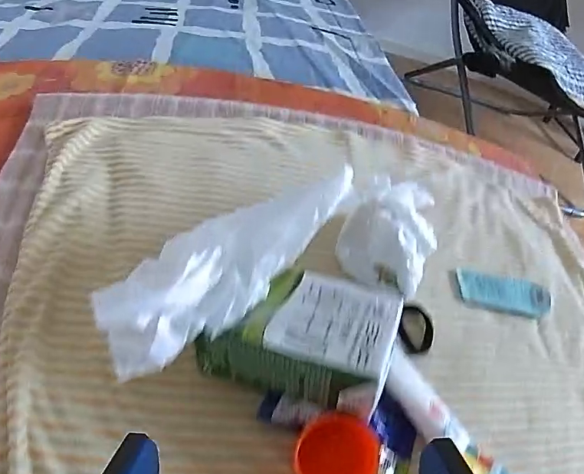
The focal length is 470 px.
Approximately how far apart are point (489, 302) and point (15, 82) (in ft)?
1.876

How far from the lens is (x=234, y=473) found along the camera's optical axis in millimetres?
229

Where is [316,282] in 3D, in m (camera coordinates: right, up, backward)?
(0.014, -0.026, -0.272)

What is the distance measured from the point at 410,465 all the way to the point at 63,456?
0.665ft

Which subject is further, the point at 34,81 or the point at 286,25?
the point at 286,25

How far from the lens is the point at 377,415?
0.863 feet

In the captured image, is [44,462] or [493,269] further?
[493,269]

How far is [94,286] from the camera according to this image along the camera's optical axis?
0.961 feet

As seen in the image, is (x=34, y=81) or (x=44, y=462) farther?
(x=34, y=81)

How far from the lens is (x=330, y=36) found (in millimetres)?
868

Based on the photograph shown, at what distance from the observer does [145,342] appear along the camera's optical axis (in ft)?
0.681

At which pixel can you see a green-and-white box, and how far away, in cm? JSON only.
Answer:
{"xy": [305, 338], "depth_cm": 23.9}

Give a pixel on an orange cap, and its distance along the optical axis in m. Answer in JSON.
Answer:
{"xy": [334, 456], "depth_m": 0.226}

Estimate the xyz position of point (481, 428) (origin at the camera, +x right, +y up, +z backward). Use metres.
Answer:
(0.134, -0.129, -0.291)

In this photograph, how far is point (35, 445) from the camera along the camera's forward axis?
206mm

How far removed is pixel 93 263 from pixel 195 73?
1.144 feet

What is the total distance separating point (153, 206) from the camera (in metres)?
0.358

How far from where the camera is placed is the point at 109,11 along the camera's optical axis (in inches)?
30.70

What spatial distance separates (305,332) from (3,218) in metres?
0.253

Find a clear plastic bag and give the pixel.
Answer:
(222,267)
